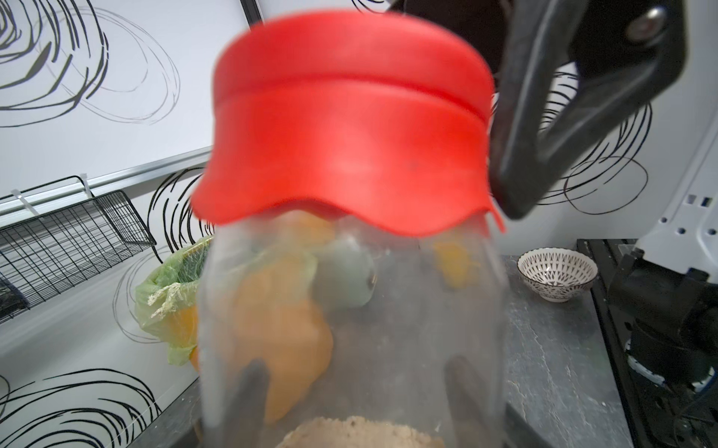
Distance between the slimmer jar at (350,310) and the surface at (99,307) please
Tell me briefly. Roughly 647 millimeters in a straight line.
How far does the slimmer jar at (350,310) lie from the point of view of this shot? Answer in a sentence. That's 64 millimeters.
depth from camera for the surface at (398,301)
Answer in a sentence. It's about 65 millimeters away.
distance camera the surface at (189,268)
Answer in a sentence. The surface at (189,268) sits about 427 millimeters away.
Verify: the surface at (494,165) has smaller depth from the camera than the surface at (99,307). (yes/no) Yes
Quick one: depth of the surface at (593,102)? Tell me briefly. Depth: 77 millimeters.
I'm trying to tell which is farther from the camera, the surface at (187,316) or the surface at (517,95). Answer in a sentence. That would be the surface at (187,316).
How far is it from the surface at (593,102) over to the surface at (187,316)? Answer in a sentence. The distance is about 407 millimeters.
